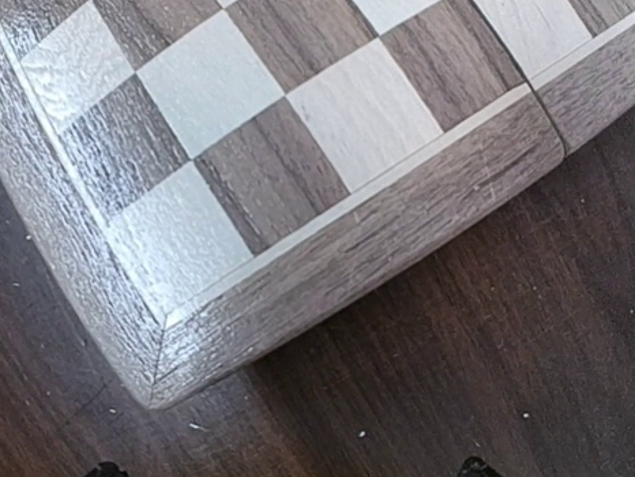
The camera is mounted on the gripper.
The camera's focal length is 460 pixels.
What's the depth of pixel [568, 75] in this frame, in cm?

Approximately 11.3 centimeters.

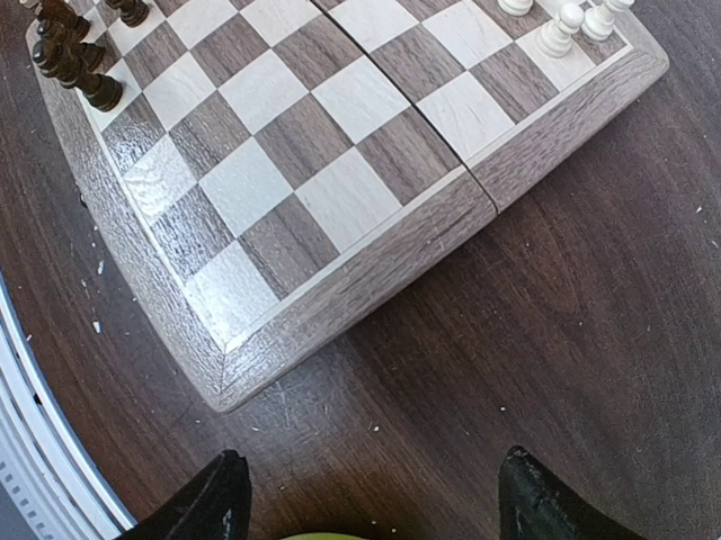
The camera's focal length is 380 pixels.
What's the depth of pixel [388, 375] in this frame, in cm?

Approximately 16.7 centimeters.

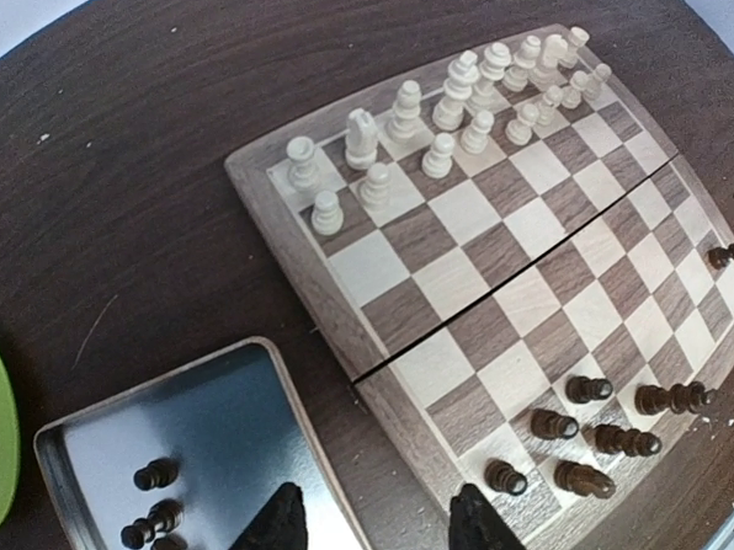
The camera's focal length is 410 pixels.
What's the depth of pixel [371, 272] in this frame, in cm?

Approximately 20.5 centimeters.

